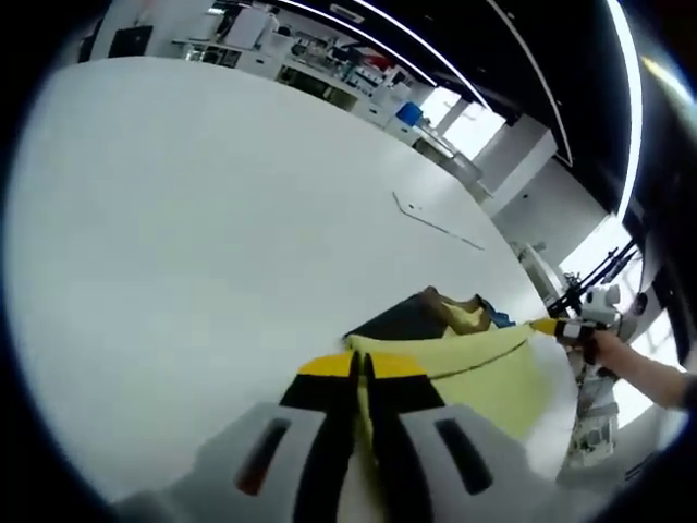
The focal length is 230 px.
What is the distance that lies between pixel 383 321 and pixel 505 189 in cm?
466.9

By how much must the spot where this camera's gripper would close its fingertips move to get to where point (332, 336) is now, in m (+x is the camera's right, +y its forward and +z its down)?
(-0.016, 0.029, 0.006)

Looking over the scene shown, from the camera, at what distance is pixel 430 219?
414 millimetres

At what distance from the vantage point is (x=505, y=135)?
3.491 m

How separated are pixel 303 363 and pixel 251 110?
0.425m

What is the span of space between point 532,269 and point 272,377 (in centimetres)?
274.4

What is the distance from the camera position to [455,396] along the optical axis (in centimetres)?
14.8

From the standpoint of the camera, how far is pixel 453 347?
0.188 meters

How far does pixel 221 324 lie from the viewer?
0.115 metres

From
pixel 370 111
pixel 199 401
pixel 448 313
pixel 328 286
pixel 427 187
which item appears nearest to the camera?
pixel 199 401

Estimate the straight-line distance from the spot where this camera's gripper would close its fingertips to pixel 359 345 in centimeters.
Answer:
2.7

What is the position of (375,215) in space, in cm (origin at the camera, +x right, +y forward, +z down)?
(2.2, 30.4, -5.4)

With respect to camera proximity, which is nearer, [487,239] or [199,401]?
[199,401]

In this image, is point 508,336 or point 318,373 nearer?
point 318,373

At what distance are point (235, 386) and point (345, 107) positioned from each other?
2.441 metres

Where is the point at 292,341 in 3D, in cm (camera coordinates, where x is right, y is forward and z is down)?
(-4.2, 13.4, 5.5)

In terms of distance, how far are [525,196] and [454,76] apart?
3.885 metres

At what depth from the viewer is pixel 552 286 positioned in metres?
1.574

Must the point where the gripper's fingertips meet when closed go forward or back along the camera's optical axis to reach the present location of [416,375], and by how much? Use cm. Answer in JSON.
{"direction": "back", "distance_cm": 3.8}

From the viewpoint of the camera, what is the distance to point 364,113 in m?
1.912

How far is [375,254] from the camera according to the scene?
24.5 centimetres

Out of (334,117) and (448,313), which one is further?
(334,117)

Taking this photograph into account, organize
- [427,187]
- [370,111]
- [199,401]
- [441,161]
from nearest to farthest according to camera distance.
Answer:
[199,401] < [427,187] < [370,111] < [441,161]

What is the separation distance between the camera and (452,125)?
5408 mm

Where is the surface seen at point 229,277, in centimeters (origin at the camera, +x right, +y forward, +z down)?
(-8.7, 13.6, 1.5)

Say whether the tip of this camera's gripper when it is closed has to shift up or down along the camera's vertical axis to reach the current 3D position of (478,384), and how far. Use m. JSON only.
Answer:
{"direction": "down", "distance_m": 0.073}

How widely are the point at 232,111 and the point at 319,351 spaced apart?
394mm
